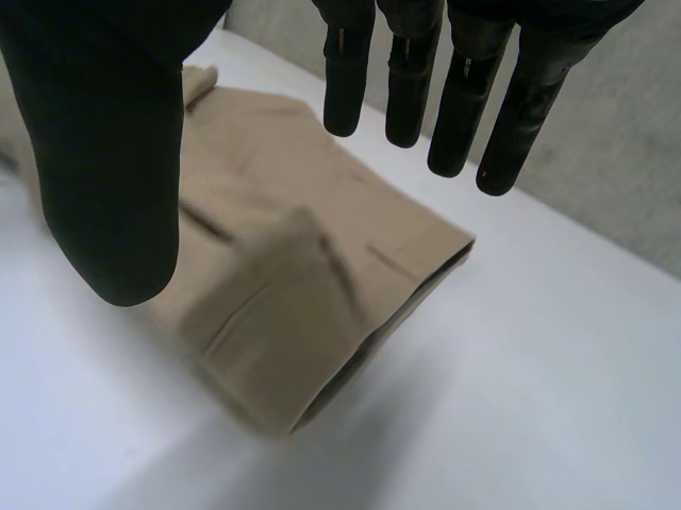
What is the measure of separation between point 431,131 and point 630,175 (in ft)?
1.098

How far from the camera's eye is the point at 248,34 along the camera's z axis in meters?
0.972

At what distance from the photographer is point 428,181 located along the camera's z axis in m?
0.608

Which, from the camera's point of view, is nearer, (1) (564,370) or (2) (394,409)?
(2) (394,409)

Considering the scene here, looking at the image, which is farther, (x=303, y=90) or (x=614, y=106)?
(x=303, y=90)

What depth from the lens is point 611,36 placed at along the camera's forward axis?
24.02 inches

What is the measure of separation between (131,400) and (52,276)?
0.096 metres

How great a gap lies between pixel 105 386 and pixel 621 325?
0.487m

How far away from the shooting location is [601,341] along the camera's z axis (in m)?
0.403

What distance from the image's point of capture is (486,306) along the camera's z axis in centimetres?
38.3

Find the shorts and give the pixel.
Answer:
[310,288]

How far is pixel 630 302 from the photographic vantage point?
20.04 inches

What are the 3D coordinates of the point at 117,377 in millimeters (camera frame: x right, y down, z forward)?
(-109, 63, 207)

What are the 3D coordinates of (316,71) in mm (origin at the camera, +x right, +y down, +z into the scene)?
(-44, -389, 902)

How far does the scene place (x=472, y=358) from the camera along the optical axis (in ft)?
1.035

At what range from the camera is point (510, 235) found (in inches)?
21.59

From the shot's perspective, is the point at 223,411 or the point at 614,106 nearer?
the point at 223,411

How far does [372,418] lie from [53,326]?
0.180 meters
